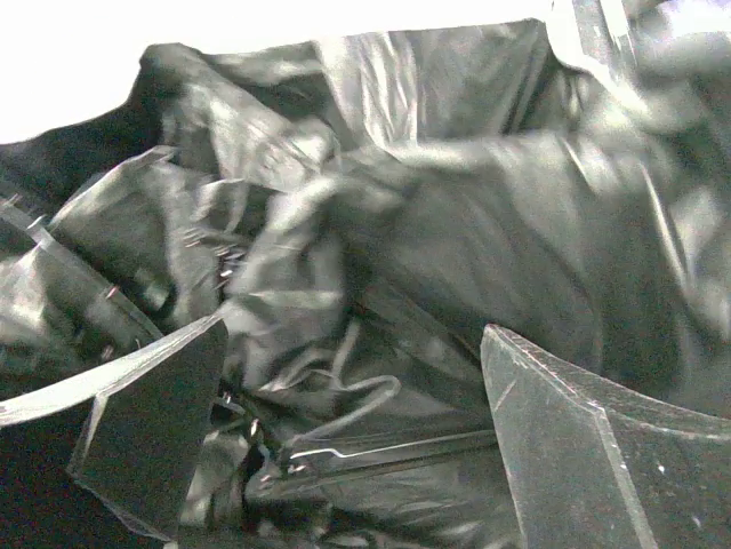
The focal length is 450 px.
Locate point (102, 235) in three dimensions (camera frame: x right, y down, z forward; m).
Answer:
(-0.140, -0.023, 0.232)

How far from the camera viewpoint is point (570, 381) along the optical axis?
0.094m

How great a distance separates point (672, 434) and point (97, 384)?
10.0cm

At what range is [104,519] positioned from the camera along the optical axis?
0.079 metres

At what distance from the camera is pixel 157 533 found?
0.320 ft

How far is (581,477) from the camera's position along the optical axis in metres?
0.074

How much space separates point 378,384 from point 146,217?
6.00 inches

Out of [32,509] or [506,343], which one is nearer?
[32,509]

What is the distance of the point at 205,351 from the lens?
0.124 m

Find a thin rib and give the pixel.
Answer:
(377,448)

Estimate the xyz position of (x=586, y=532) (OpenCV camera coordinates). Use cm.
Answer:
(3.7, 4.3, 7.5)

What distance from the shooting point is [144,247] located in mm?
240

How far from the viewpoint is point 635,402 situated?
0.084 m

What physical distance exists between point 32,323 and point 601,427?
0.258 m

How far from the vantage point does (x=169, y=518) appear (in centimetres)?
10.3

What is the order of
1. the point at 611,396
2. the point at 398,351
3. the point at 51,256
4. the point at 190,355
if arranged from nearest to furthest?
1. the point at 611,396
2. the point at 190,355
3. the point at 398,351
4. the point at 51,256

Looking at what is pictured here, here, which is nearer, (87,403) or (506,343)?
(87,403)
